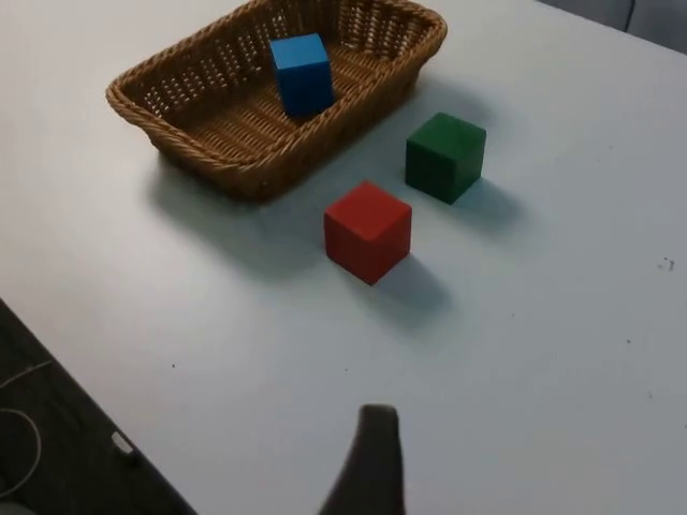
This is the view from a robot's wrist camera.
Question: What distance separates the surface at 654,401 from the camera in millimeters? Roughly is fine.
Answer: 439 mm

Question: How far into the scene is the surface at 636,332, counting from the camera in millimeters? Roughly is fine.
Answer: 477 mm

Question: how far away is the surface at 256,268 from the camera in this shot
Measure in millimeters. Roughly is fine.
Answer: 534 mm

Question: The surface at 485,459 or the surface at 219,132: which one is farther away from the camera?
Answer: the surface at 219,132

Question: Is the surface at 170,17 nearer to the camera than the surface at 644,291, or the other way round?
Answer: the surface at 644,291

